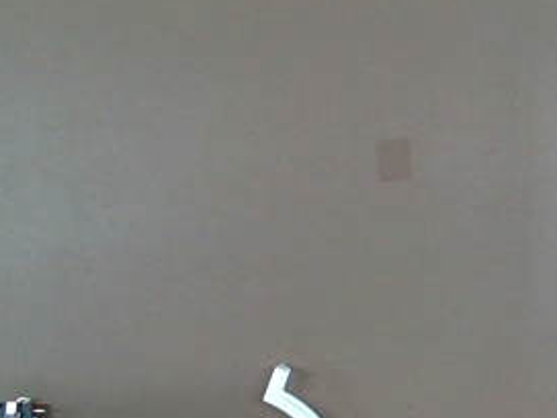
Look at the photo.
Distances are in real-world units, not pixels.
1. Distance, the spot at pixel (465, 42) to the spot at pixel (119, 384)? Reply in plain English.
Straight-line distance, the spot at pixel (465, 42) to the spot at pixel (119, 384): 35 centimeters.
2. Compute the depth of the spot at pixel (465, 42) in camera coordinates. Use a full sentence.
Measured from the camera, the spot at pixel (465, 42) is 55 centimeters away.
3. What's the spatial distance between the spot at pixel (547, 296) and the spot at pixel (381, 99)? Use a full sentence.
Between the spot at pixel (547, 296) and the spot at pixel (381, 99), the distance is 18 centimeters.
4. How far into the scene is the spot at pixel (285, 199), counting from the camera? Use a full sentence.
From the lens, the spot at pixel (285, 199) is about 57 centimeters away.
